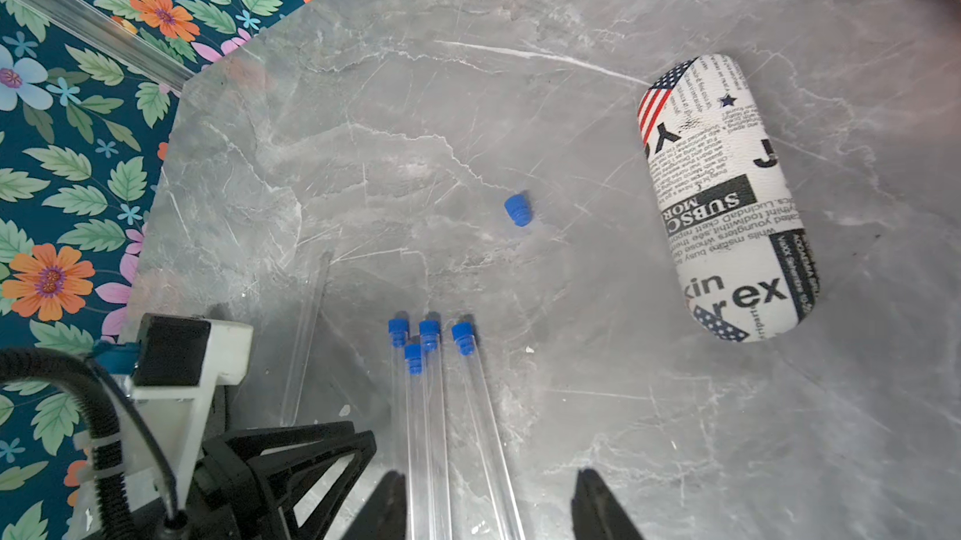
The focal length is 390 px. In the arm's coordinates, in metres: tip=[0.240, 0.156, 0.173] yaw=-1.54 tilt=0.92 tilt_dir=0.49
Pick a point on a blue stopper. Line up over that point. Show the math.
Blue stopper: pixel (516, 204)
Spot straight below the gripper: (618, 446)
Gap right in the image ≈ -0.053 m
Gap up in the image ≈ 0.154 m
Image right, in the arm's axes = (cos(yaw), sin(yaw)) = (cos(-1.54), sin(-1.54)) = (0.031, -1.000)
Image up, in the arm's axes = (-sin(yaw), cos(yaw)) = (1.000, 0.031)
Move = gap right × image right + gap up × image up = -0.053 × (0.031, -1.000) + 0.154 × (1.000, 0.031) = (0.152, 0.058) m
New position = tip + move = (0.240, 0.156) + (0.152, 0.058) = (0.392, 0.214) m
Distance to move = √(0.152² + 0.058²) = 0.163 m
Lined up before moving (within 0.02 m)? 0.163 ≥ 0.02, so no
